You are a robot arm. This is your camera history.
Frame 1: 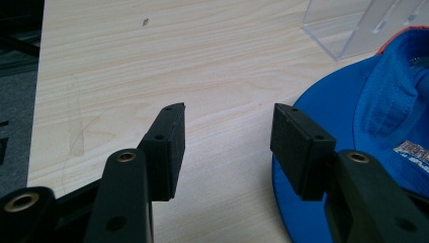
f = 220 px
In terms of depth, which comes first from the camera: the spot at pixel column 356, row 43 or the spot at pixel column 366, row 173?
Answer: The spot at pixel column 366, row 173 is nearer the lens.
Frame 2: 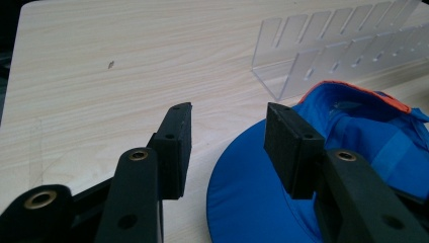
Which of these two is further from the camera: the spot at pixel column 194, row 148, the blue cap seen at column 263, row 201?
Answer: The spot at pixel column 194, row 148 is more distant.
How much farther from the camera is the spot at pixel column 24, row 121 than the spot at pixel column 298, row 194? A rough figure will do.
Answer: My estimate is 13 cm.
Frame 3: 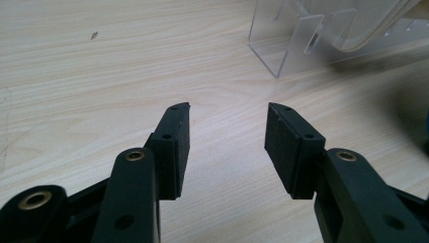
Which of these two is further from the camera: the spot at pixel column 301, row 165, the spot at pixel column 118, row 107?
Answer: the spot at pixel column 118, row 107
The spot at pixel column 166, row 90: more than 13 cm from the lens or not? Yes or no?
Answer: yes
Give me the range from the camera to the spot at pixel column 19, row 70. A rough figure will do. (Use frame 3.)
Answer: It's 21 cm away.
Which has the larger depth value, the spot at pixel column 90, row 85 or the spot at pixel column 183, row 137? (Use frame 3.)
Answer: Probably the spot at pixel column 90, row 85.
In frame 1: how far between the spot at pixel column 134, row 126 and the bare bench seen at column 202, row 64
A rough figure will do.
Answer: Around 9 cm.
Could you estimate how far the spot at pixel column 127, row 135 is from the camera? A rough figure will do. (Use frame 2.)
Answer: The depth is 21 cm.
